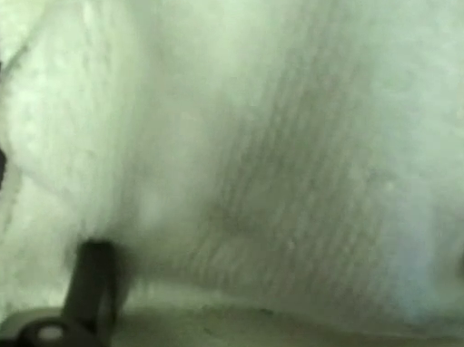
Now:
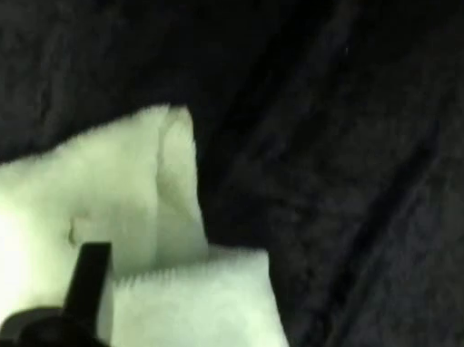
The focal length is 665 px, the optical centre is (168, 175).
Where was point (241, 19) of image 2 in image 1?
hidden
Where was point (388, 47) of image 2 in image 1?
out of view
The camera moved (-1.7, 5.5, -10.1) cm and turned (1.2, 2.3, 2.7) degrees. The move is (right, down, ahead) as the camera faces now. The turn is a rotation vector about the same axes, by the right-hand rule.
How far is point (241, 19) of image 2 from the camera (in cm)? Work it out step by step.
Match in image 1: hidden, so can't triangulate
Estimated depth ≈ 26.5 cm
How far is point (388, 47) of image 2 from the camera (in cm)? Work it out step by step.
Match in image 1: out of view, so can't triangulate
Estimated depth ≈ 27.6 cm
